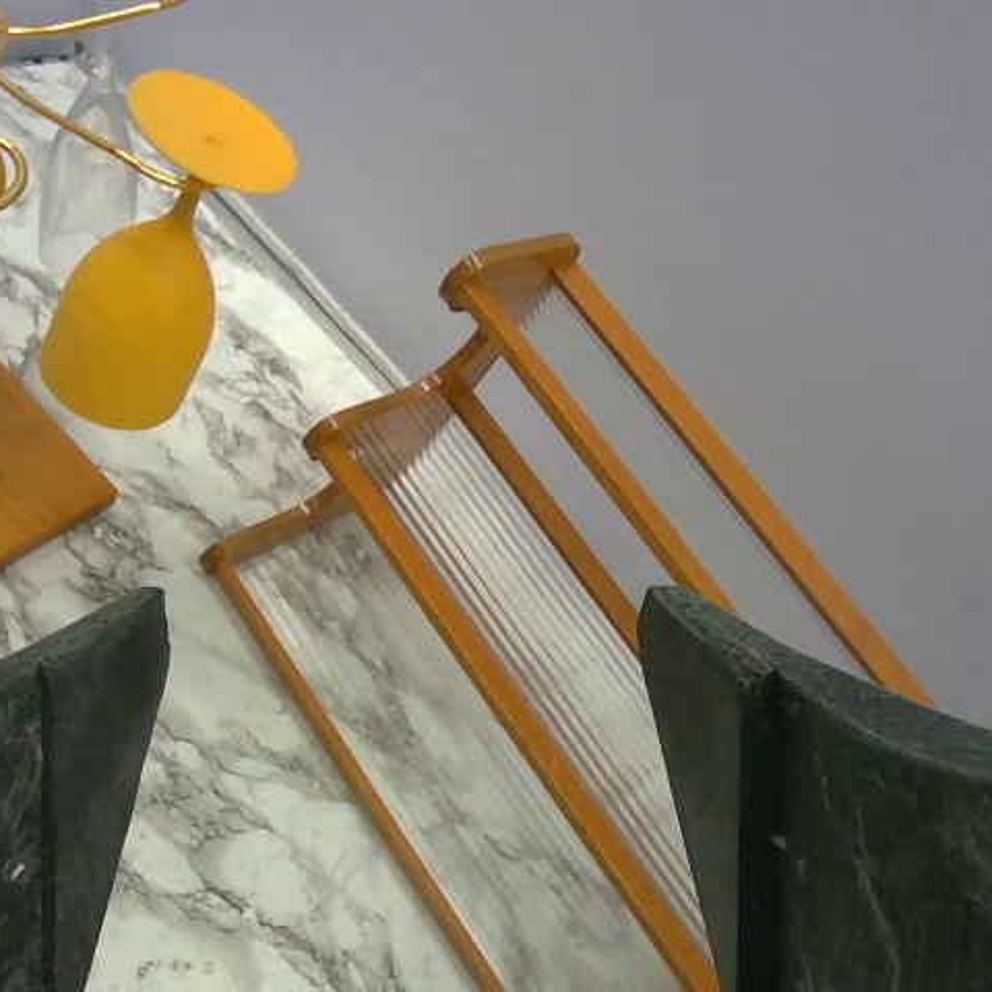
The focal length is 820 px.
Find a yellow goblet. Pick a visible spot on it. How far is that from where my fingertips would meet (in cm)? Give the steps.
Where the fingertips would meet: at (404, 600), depth ≈ 14.9 cm
Yellow goblet: at (133, 321), depth ≈ 39.7 cm
Ahead = object depth - fingertip depth = 39.7 - 14.9 = 24.8 cm
Right of the fingertips ≈ -14.4 cm
Down from the fingertips ≈ -10.6 cm
Straight-line distance = √(ahead² + right² + down²) = √(24.8² + (-14.4)² + (-10.6)²) = 30.6 cm
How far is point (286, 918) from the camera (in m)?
0.512
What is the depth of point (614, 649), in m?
0.750
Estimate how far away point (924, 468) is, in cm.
56.8
